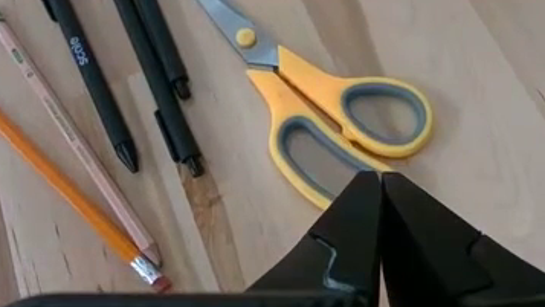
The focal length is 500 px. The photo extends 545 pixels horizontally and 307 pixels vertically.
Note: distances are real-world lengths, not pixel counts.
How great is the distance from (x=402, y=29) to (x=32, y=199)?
0.209 m

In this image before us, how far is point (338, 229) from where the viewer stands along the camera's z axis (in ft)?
0.252

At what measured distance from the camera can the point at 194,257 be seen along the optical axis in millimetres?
246

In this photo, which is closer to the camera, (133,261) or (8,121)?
(133,261)

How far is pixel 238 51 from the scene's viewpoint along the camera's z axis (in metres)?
0.267

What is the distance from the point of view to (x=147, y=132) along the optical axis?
267mm

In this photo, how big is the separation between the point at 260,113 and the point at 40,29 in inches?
5.51

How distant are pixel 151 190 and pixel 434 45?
0.163 m

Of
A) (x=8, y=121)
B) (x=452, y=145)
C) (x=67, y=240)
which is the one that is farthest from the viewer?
(x=8, y=121)

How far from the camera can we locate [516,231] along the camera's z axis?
0.220 metres

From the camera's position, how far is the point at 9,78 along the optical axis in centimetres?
29.1

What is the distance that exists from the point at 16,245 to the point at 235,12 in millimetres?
160

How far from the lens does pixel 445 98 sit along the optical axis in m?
0.242

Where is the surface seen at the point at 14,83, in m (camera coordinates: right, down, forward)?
(-0.139, -0.039, 0.290)

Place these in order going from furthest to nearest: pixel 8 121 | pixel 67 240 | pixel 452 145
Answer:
pixel 8 121
pixel 67 240
pixel 452 145

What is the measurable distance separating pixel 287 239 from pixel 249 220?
2.1 centimetres

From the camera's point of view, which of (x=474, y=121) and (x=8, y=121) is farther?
(x=8, y=121)

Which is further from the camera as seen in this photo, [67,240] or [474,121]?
[67,240]

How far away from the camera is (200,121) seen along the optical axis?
26.3cm

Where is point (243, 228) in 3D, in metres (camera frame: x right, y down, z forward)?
(-0.013, 0.035, 0.245)

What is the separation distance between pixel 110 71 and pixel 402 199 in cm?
22.8

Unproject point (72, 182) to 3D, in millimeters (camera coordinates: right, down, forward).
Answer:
(-99, 14, 267)

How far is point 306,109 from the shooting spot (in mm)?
246
